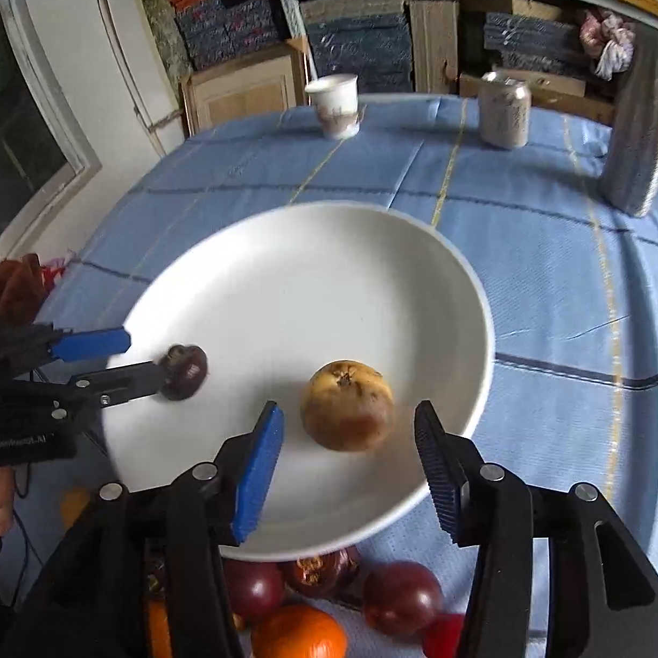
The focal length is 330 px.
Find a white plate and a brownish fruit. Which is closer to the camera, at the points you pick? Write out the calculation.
White plate: pixel (293, 289), depth ≈ 24.6 cm
Brownish fruit: pixel (347, 401), depth ≈ 14.2 cm
Compare the depths: 14.2 < 24.6
Closer: brownish fruit
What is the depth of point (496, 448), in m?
0.165
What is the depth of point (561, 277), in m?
0.219
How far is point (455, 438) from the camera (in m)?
0.094
